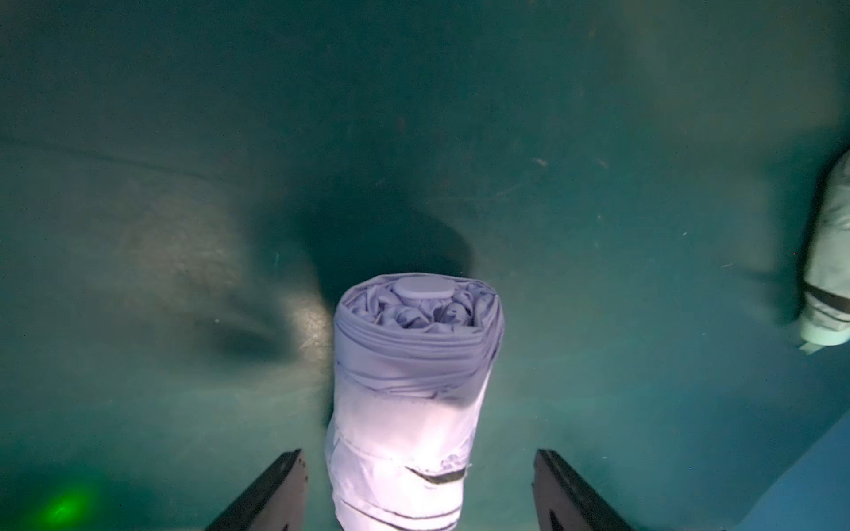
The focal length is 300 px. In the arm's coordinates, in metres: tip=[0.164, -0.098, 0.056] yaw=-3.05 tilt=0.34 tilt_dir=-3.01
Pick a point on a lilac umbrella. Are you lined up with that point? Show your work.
Lilac umbrella: at (410, 390)
Spot straight below the gripper: (417, 438)
Gap right in the image ≈ -0.001 m
Gap up in the image ≈ 0.018 m
Image right, in the arm's axes = (cos(yaw), sin(yaw)) = (cos(-3.05), sin(-3.05)) = (-0.996, -0.091)
Image up, in the arm's axes = (-sin(yaw), cos(yaw)) = (0.091, -0.996)
Move = gap right × image right + gap up × image up = -0.001 × (-0.996, -0.091) + 0.018 × (0.091, -0.996) = (0.003, -0.018) m
New position = tip + move = (0.164, -0.098) + (0.003, -0.018) = (0.167, -0.116) m
Distance to move = √(0.003² + (-0.018)²) = 0.018 m
Lined up (within 0.02 m)? 0.018 < 0.02, so yes
